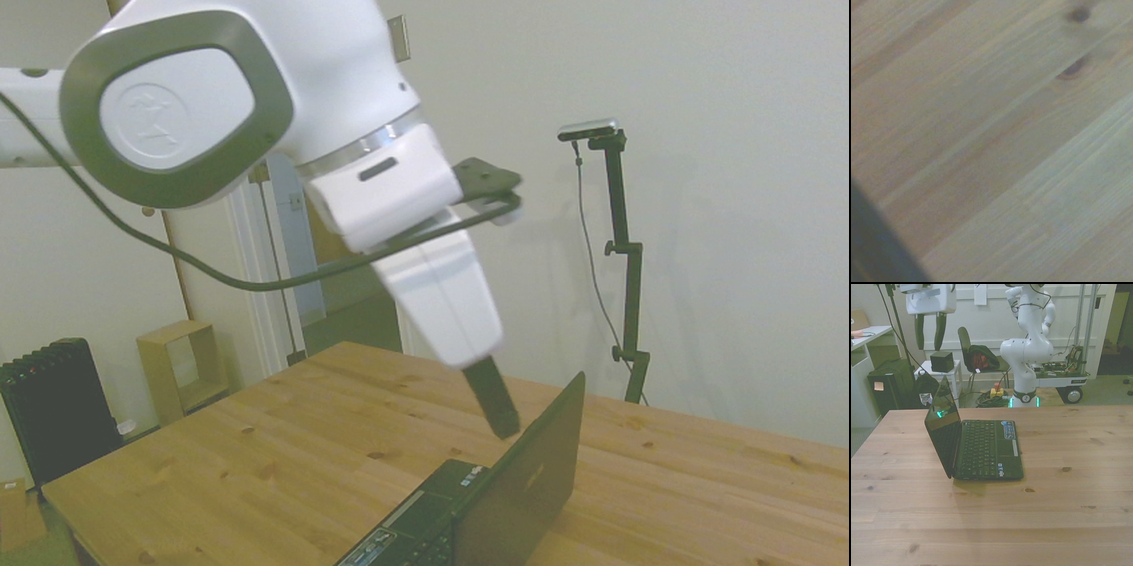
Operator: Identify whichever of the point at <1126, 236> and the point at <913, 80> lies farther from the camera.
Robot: point at <913, 80>
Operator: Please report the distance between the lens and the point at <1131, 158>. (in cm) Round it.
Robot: 49
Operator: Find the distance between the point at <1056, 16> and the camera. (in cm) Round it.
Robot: 55
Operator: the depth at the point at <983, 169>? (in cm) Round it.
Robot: 50
